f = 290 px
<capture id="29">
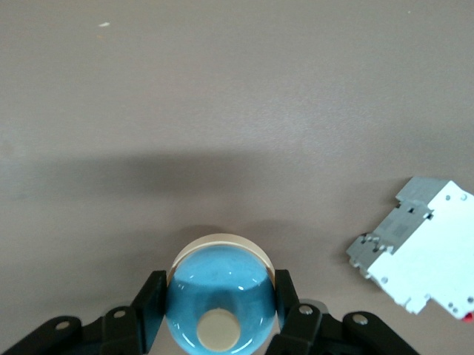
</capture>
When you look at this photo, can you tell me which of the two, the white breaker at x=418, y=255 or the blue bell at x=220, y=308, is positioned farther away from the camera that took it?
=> white breaker
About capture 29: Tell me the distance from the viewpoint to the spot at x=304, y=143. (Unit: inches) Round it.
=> 8
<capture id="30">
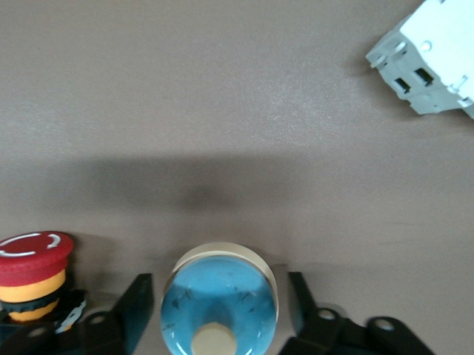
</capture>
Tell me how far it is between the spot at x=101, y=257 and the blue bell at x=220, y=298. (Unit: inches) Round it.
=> 3
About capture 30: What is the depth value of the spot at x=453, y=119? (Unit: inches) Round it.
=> 6
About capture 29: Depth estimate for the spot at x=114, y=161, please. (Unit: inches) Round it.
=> 8
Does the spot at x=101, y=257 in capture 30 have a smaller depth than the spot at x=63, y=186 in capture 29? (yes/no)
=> Yes.
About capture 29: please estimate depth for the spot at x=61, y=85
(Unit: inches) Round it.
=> 8
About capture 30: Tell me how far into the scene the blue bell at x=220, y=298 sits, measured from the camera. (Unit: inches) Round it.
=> 5
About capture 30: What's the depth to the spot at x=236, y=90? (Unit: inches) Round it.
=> 6
